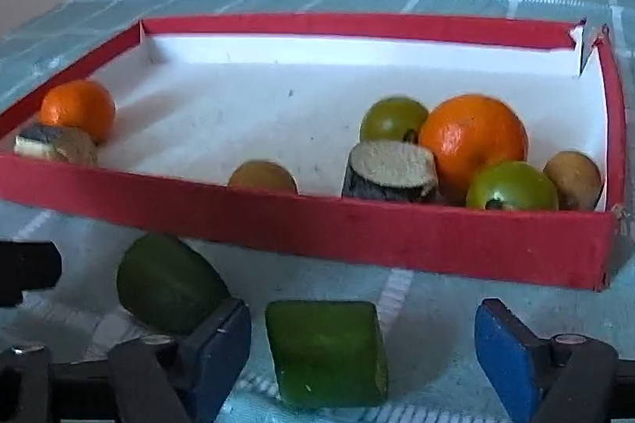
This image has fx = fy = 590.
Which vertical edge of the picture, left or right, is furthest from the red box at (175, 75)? right
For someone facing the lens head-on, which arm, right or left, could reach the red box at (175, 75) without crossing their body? right
